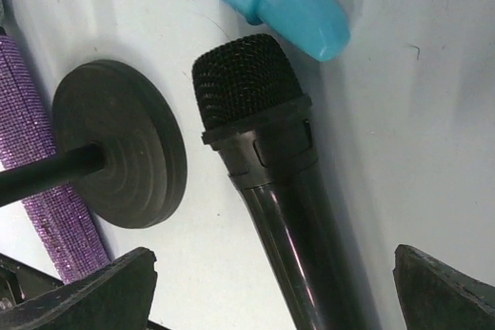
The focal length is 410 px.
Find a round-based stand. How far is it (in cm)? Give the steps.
Pixel: (110, 111)
Edges: (89, 63), (152, 225)
Size in the image = √((152 - 89)² + (225 - 63)²) = 174 px
Actual size ≈ 10.4 cm
Distance from the camera = focal length · actual size / size in the image = 410 · 10.4 / 174 = 24.5 cm
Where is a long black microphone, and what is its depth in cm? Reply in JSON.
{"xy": [253, 101], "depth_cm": 16.2}
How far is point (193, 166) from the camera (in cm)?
24.7
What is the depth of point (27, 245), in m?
0.398
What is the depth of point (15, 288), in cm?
44.0
